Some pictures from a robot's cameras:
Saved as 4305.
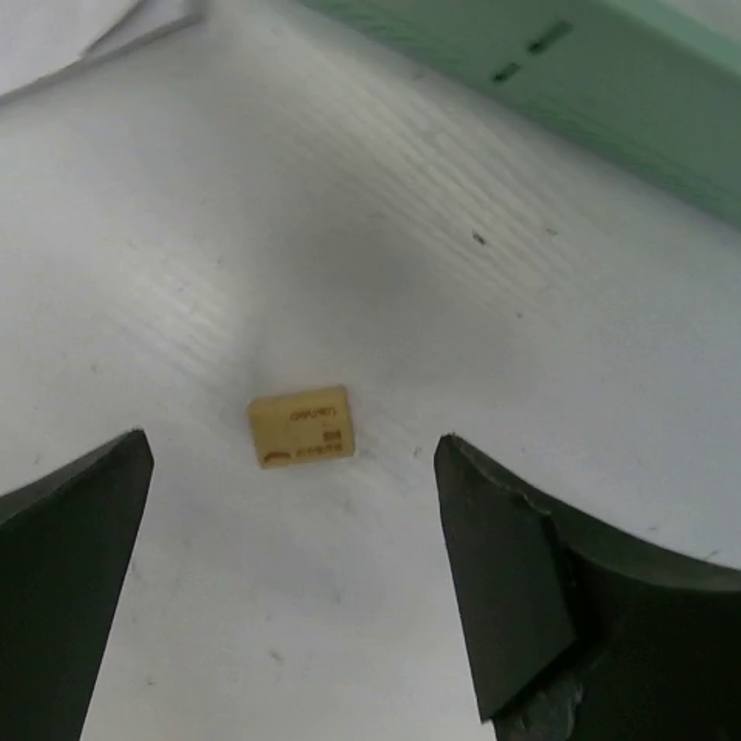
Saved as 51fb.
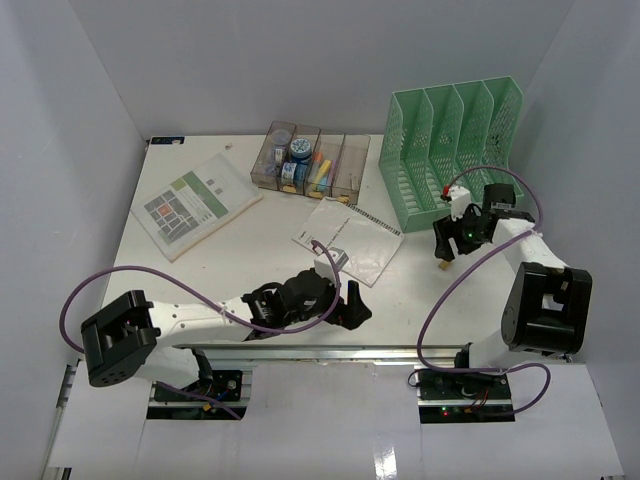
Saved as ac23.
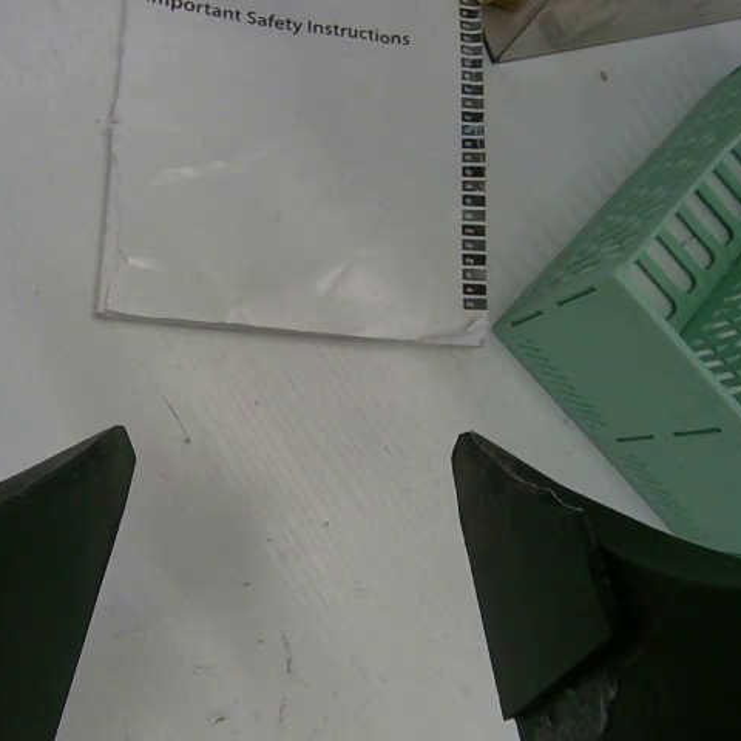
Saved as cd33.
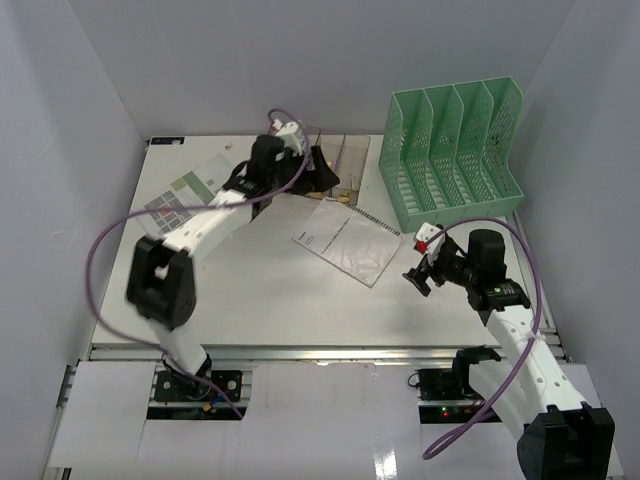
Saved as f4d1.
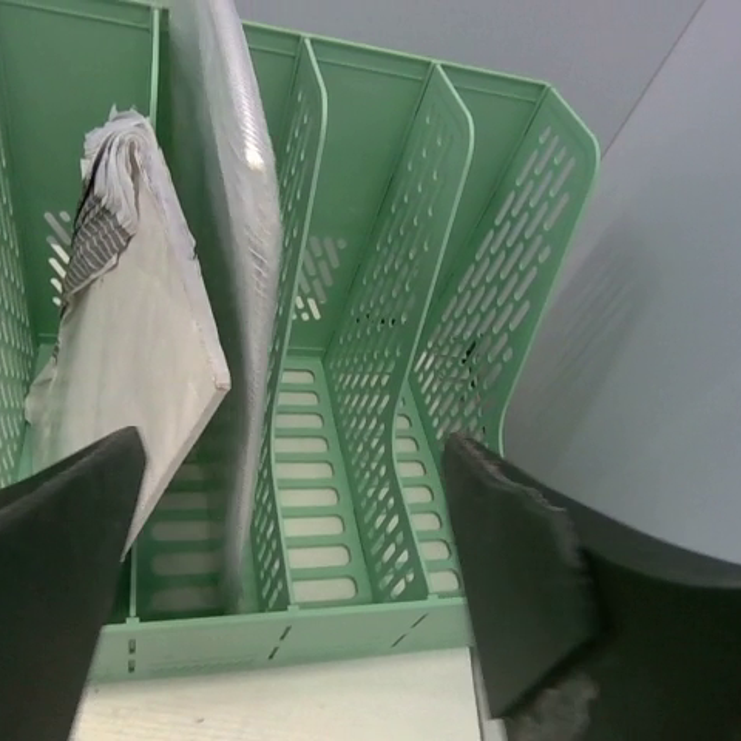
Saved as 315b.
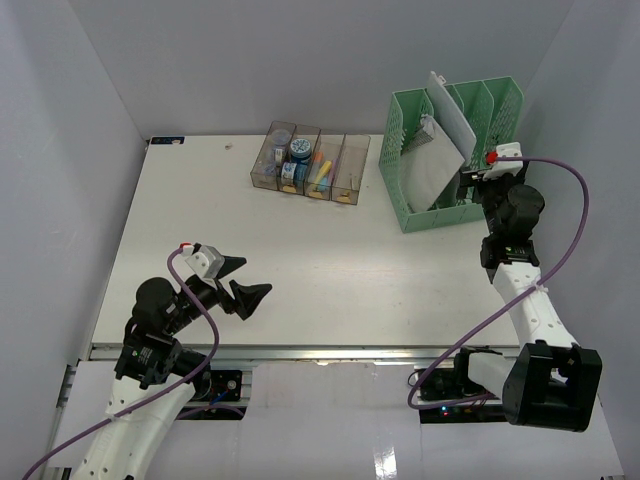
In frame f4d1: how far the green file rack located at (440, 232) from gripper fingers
22.6cm.
